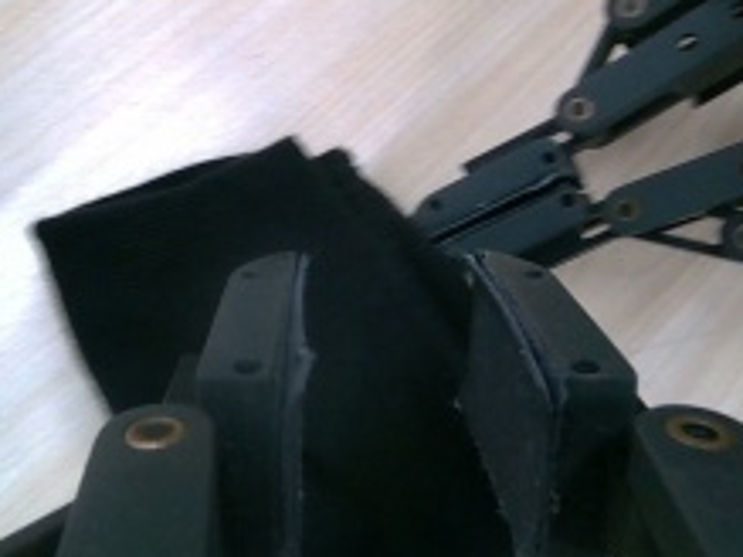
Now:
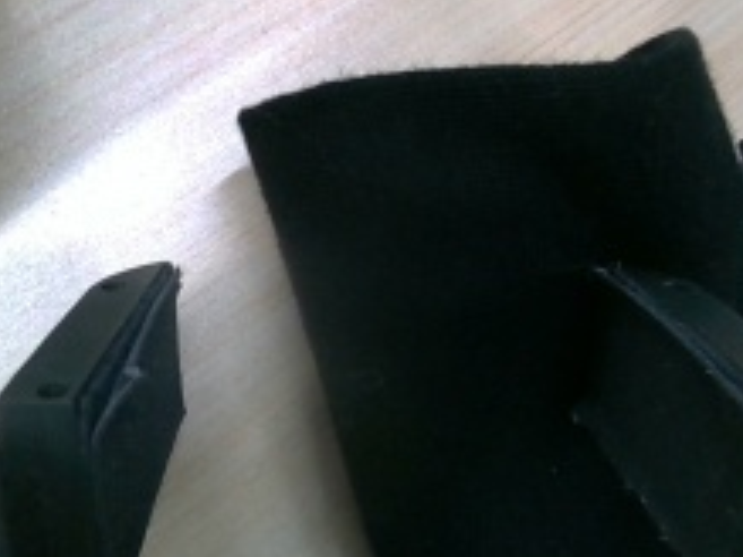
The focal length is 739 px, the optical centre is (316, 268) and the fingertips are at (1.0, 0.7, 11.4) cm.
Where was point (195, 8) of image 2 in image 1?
[31, 117]
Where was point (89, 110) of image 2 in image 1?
out of view
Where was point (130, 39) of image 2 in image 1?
out of view
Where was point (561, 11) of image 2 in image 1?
[332, 78]
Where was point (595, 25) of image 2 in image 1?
[361, 85]
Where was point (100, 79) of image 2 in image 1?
out of view
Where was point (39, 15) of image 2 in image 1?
out of view
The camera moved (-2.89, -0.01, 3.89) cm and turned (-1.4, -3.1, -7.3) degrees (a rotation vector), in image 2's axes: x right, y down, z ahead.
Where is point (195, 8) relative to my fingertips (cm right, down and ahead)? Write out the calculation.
Same point in image 1: (31, 117)
Lens distortion: small
Without the rotation = (31, 117) rotated by (1.4, 3.1, 7.3) degrees = (97, 69)
Shift in x = 97 - 195 = -98 px
Pixels from centre = 97 - 316 = -219 px
Depth = (focal length * move right - pixels from centre * move ahead) / shift = (739 * (-2.89) - (-219) * 3.89) / (-98) = (-2135.71 - (-851.91)) / (-98) = -1283.8 / (-98) = 13.1 cm
Right of the camera = (x - centre x) * depth / focal length = (195 - 316) * 13.1 / 739 = -2.1 cm
Down from the camera = (y - centre y) * depth / focal length = (8 - 268) * 13.1 / 739 = -4.6 cm
Offset = (right, down, depth) - fingertips = (-2.1, -4.6, 13.1) - (1.0, 0.7, 11.4) = (-3.1, -5.3, 1.7) cm
Would the fingertips close on that exact spot? no
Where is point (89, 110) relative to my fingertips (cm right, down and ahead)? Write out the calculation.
Same point in image 1: out of view, so can't triangulate
Depth: about 12.1 cm
Right of the camera = (x - centre x) * depth / focal length = (89 - 316) * 12.1 / 739 = -3.7 cm
Down from the camera = (y - centre y) * depth / focal length = (110 - 268) * 12.1 / 739 = -2.6 cm
Offset = (right, down, depth) - fingertips = (-3.7, -2.6, 12.1) - (1.0, 0.7, 11.4) = (-4.7, -3.3, 0.7) cm
Would the fingertips close on that exact spot? no
